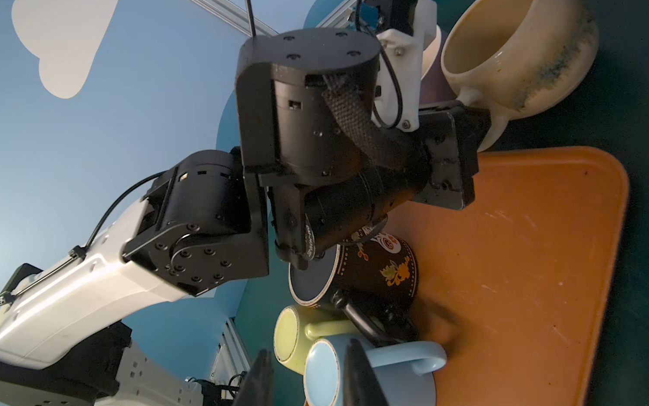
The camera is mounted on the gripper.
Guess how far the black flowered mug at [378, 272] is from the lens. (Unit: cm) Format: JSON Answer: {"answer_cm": 32}
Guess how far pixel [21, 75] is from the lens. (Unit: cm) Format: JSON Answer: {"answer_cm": 53}
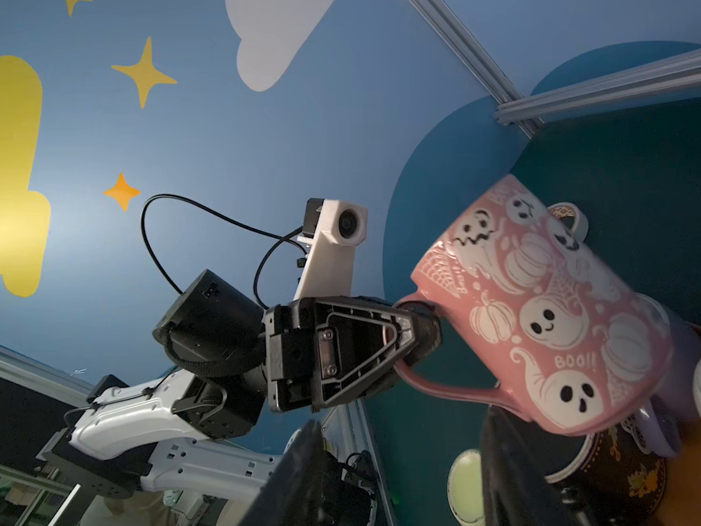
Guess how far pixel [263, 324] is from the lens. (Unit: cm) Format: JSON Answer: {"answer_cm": 28}
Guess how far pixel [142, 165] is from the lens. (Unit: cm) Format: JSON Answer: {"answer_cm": 65}
